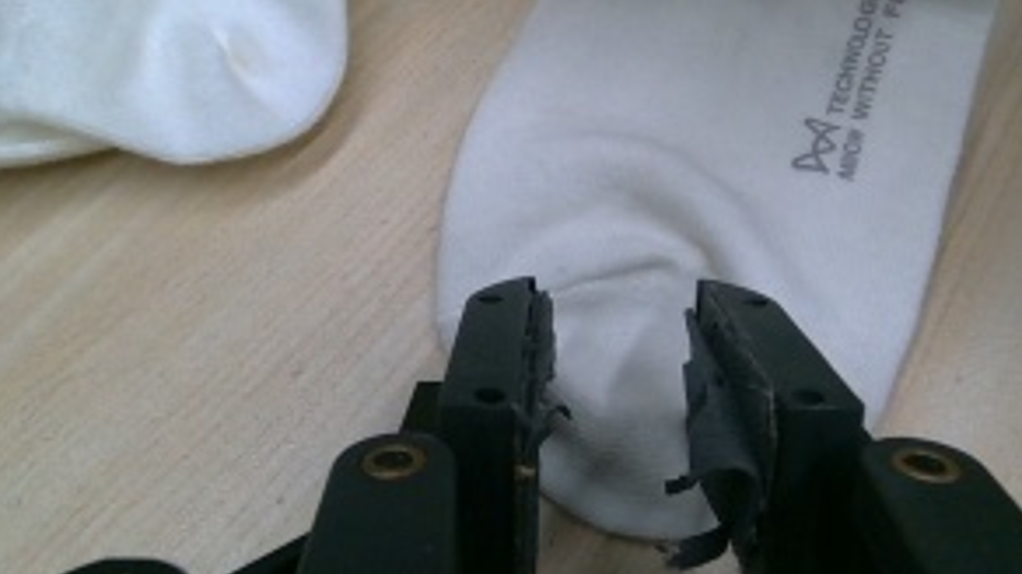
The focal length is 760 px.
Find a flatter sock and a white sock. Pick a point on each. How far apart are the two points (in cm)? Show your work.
Flatter sock: at (715, 134), depth ≈ 12.5 cm
White sock: at (85, 19), depth ≈ 13.1 cm
Offset across the image ≈ 11.0 cm
Depth offset = 13.1 - 12.5 = 0.6 cm
Total distance = √(offset across the image² + depth offset²) = √(11.0² + 0.6²) = 11.0 cm
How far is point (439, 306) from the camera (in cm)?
11.4
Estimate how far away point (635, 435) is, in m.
0.093
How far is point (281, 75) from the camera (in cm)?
13.4
